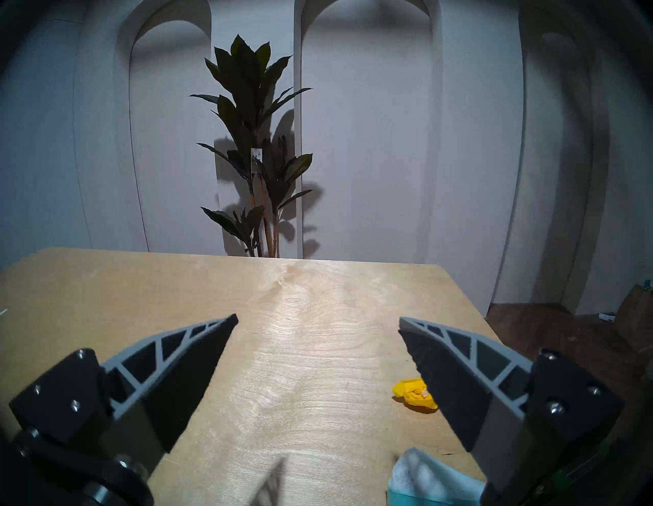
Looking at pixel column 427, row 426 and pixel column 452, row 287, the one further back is pixel column 452, row 287.
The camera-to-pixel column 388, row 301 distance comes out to 38.7 cm.
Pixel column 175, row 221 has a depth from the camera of 181.2 cm.
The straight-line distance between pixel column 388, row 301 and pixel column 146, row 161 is 204.2 cm.
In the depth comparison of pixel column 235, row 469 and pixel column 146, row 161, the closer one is pixel column 235, row 469.
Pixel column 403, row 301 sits 38.6 cm from the camera.
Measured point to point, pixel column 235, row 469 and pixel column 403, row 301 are 31.1 cm apart.
